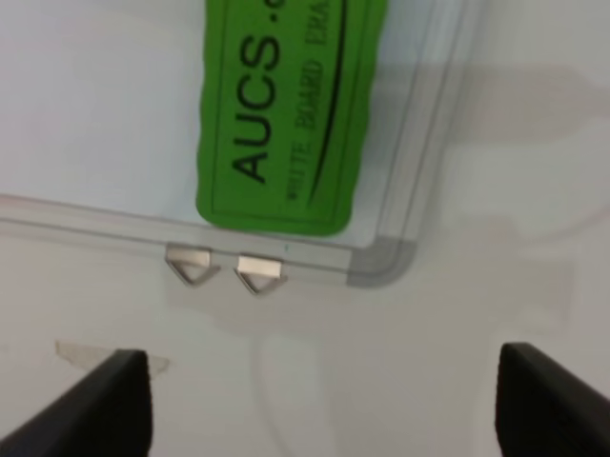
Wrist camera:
Question: What's the distance between the eraser near (x=280, y=114) and pixel (x=181, y=376)? Tell me briefly.
Answer: About 15.3 cm apart.

Question: How far are pixel (x=282, y=392) and pixel (x=420, y=351) from each other? Tell me briefly.
Answer: About 7.2 cm.

Question: Would you say the eraser near (x=280, y=114) sits under 50 cm away from the camera? (Y/N)
Answer: Y

